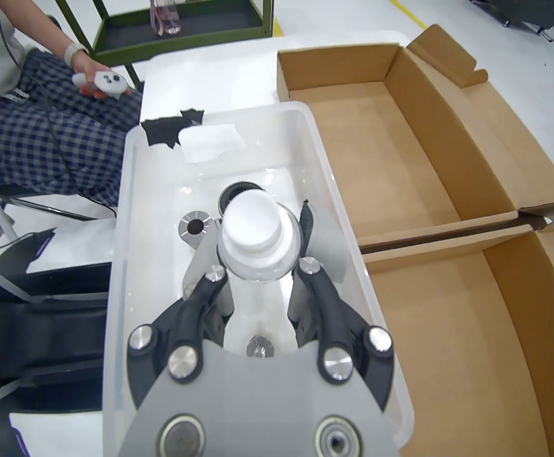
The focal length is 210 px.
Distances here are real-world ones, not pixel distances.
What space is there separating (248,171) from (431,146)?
279mm

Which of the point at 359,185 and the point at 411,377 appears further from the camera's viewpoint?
the point at 359,185

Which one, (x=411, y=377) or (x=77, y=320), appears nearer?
(x=411, y=377)

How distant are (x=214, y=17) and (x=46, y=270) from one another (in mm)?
1113

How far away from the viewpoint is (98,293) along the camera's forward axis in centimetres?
57.6

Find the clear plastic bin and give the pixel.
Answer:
(123, 208)

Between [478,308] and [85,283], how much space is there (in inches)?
31.62

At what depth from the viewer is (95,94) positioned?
0.480 m

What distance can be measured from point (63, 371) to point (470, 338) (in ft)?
2.497

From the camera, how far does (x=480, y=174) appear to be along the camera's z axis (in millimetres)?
233

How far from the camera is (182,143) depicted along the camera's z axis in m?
0.238

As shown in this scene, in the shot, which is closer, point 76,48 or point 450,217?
point 450,217

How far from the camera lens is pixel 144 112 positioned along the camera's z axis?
36.9cm

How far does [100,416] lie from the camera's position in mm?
368

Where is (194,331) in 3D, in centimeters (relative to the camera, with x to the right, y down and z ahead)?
(-2.4, 3.6, 6.6)

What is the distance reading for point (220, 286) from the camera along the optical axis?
8.5 cm

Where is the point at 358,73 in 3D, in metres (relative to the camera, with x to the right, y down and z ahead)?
(0.161, -0.264, 0.358)

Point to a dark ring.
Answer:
(237, 190)

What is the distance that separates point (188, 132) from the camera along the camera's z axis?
228mm
